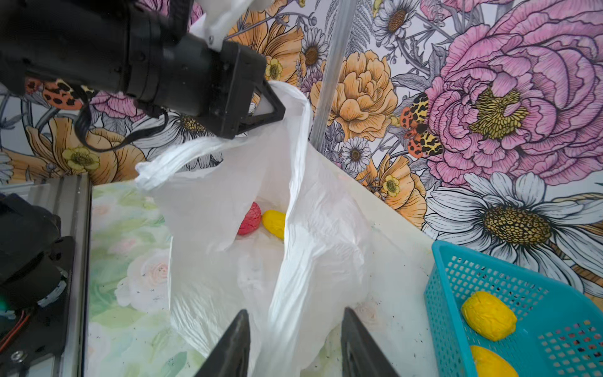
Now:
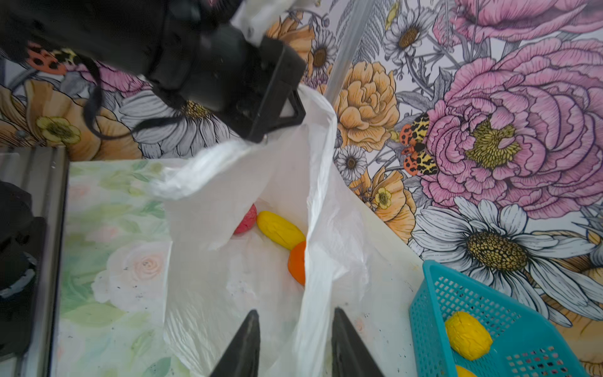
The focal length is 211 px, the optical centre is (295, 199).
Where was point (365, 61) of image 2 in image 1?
[358, 52]
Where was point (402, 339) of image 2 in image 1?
[418, 324]
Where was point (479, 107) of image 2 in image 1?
[478, 77]
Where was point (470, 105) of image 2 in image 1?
[469, 76]
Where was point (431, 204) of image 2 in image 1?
[441, 184]
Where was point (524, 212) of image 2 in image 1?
[541, 180]
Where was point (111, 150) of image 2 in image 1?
[127, 172]
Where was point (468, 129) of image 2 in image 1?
[470, 102]
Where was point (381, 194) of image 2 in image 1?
[388, 182]
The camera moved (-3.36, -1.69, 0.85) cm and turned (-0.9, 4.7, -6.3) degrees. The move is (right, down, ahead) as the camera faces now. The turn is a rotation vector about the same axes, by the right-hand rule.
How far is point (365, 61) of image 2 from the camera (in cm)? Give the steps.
Match in image 1: (358, 52)
Lens distortion: small, but non-square pixels can throw off triangulation
Estimated depth ≈ 67.4 cm
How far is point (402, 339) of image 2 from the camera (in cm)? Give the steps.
Match in image 1: (418, 324)
Lens distortion: small, but non-square pixels can throw off triangulation
Estimated depth ≈ 39.5 cm
